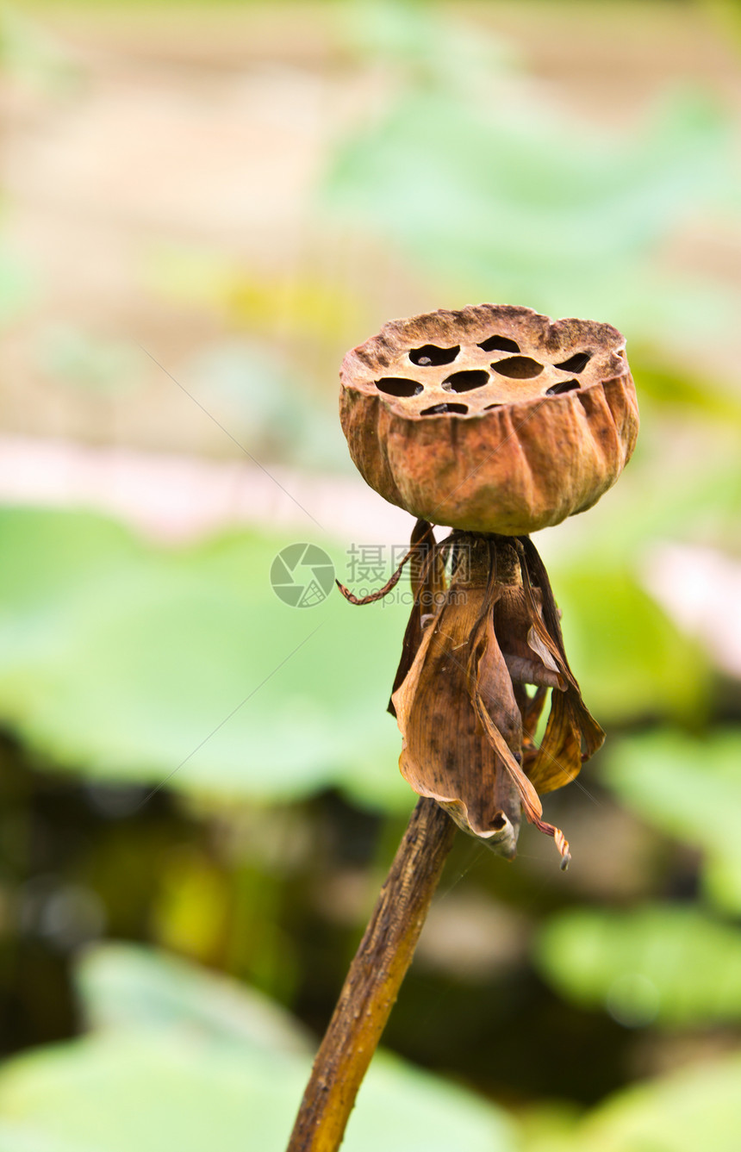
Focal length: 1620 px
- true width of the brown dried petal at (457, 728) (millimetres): 28
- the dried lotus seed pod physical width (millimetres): 68
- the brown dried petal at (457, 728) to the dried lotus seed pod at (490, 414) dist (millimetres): 80
